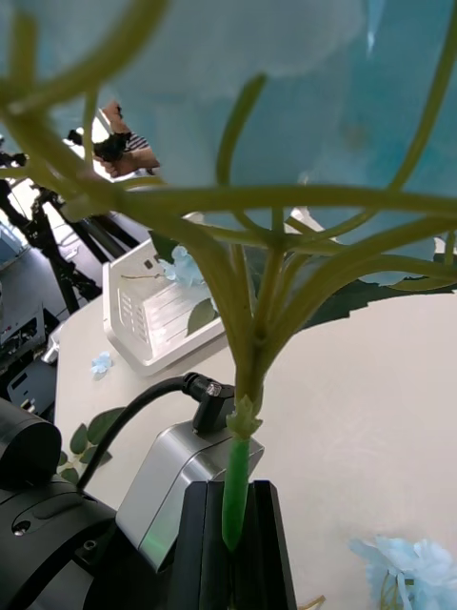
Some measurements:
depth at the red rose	no red rose visible
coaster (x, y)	coaster not found
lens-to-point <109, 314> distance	645 millimeters
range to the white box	780 millimeters
